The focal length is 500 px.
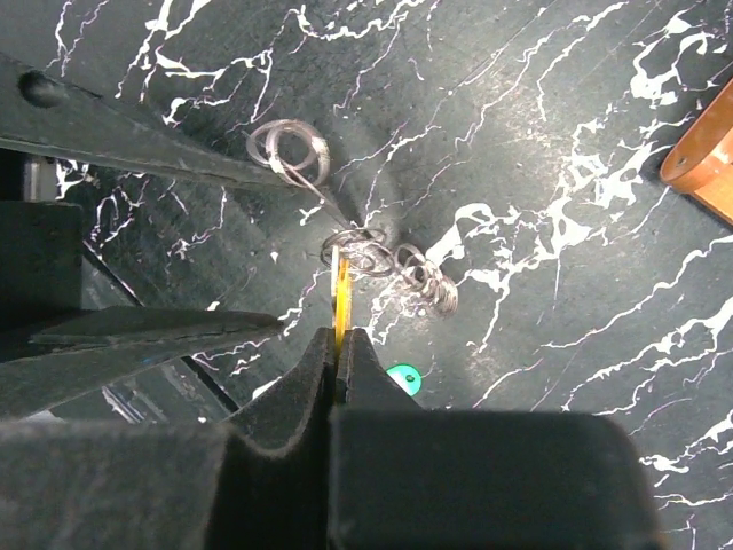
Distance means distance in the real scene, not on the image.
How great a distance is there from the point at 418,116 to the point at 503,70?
0.050 m

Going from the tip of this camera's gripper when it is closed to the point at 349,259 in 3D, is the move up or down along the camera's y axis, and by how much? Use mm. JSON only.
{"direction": "up", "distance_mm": 28}

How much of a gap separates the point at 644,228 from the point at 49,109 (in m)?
0.276

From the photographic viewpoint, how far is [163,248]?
0.322m

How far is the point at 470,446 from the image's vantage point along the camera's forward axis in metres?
0.032

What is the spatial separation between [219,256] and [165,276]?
4.2 cm

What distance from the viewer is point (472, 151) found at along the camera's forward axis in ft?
0.904

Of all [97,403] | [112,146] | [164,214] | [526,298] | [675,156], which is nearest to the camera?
[112,146]

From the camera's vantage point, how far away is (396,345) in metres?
0.314

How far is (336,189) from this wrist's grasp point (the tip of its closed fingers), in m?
0.160

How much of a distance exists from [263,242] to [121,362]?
172mm

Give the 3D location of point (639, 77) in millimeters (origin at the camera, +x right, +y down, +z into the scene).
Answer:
(140, -101, 253)

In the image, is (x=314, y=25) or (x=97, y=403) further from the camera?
(x=97, y=403)

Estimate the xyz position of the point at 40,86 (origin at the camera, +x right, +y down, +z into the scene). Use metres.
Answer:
(-0.078, -0.045, 0.119)

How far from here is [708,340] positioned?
282 mm

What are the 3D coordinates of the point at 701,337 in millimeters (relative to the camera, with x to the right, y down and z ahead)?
(192, 36, 282)

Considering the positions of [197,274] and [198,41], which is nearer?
[198,41]

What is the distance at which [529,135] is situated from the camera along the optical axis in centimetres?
26.9

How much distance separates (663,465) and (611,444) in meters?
0.340

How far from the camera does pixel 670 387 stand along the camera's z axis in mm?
293

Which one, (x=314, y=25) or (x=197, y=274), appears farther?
(x=197, y=274)

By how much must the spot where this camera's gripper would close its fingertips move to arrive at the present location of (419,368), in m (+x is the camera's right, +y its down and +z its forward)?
(0.041, 0.040, 0.167)

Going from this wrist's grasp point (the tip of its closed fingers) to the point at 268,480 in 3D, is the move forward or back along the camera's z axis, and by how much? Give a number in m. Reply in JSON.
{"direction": "back", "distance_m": 0.103}

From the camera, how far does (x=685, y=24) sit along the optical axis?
24.3 cm

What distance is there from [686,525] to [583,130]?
26.1 cm

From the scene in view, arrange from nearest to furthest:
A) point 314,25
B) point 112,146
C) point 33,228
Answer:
point 112,146
point 33,228
point 314,25

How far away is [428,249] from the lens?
0.965ft
